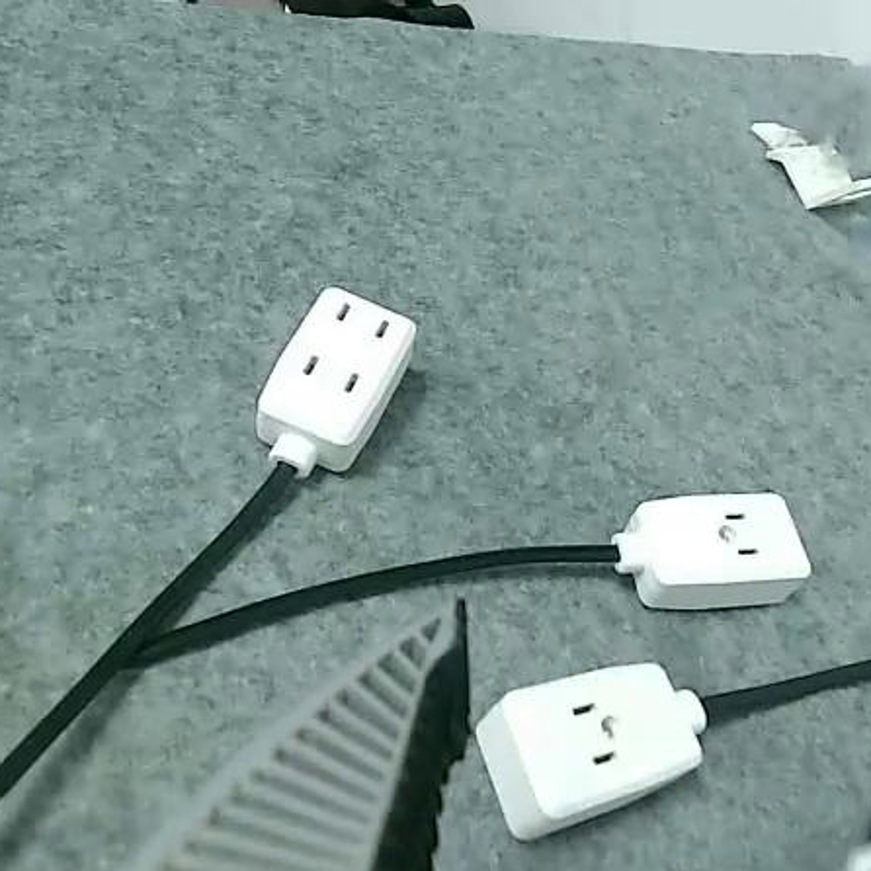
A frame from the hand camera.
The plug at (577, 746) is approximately 2.9 centimetres in width.
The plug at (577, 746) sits 19.5 centimetres from the camera.
